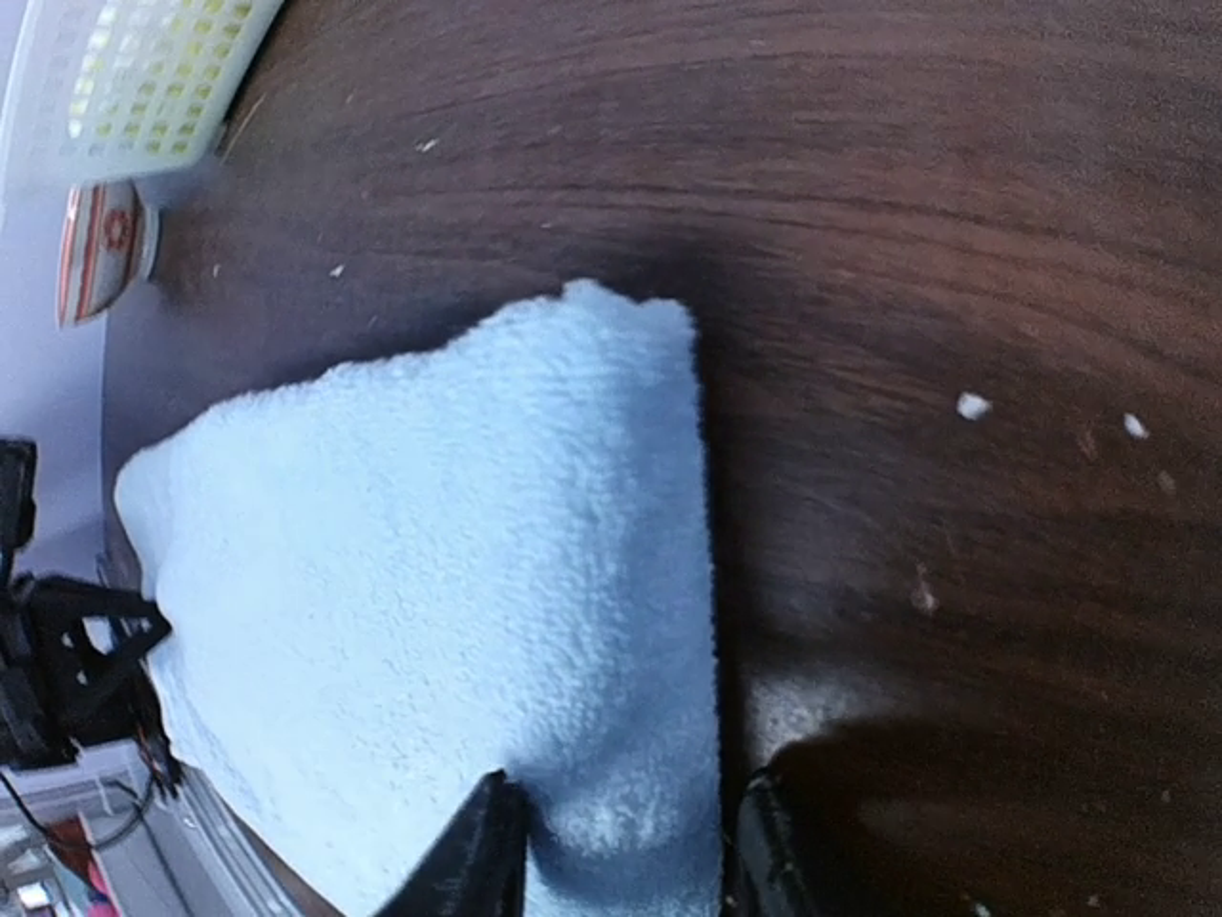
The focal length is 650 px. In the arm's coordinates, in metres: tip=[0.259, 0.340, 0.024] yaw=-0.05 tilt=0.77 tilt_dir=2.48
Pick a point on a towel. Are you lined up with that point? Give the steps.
Towel: pixel (426, 564)
Where the gripper would land, going straight down: (631, 801)
Gap right in the image ≈ -0.040 m
Gap up in the image ≈ 0.036 m
Image right, in the arm's axes = (cos(yaw), sin(yaw)) = (cos(-0.05), sin(-0.05)) = (0.999, -0.050)
Image up, in the arm's axes = (-sin(yaw), cos(yaw)) = (0.050, 0.999)
Move = gap right × image right + gap up × image up = -0.040 × (0.999, -0.050) + 0.036 × (0.050, 0.999) = (-0.038, 0.038) m
Goal = tip + move = (0.259, 0.340) + (-0.038, 0.038) = (0.221, 0.378) m
Length of the move = √((-0.038)² + 0.038²) = 0.054 m
Lined up (within 0.02 m)? 0.054 ≥ 0.02, so no
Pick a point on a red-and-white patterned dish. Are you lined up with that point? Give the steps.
Red-and-white patterned dish: pixel (107, 253)
Where the gripper would land, going straight down: (631, 801)
Gap right in the image ≈ -0.341 m
Gap up in the image ≈ 0.177 m
Image right, in the arm's axes = (cos(yaw), sin(yaw)) = (cos(-0.05), sin(-0.05)) = (0.999, -0.050)
Image up, in the arm's axes = (-sin(yaw), cos(yaw)) = (0.050, 0.999)
Move = gap right × image right + gap up × image up = -0.341 × (0.999, -0.050) + 0.177 × (0.050, 0.999) = (-0.332, 0.194) m
Goal = tip + move = (0.259, 0.340) + (-0.332, 0.194) = (-0.073, 0.534) m
Length of the move = √((-0.332)² + 0.194²) = 0.385 m
Lined up (within 0.02 m)? 0.385 ≥ 0.02, so no
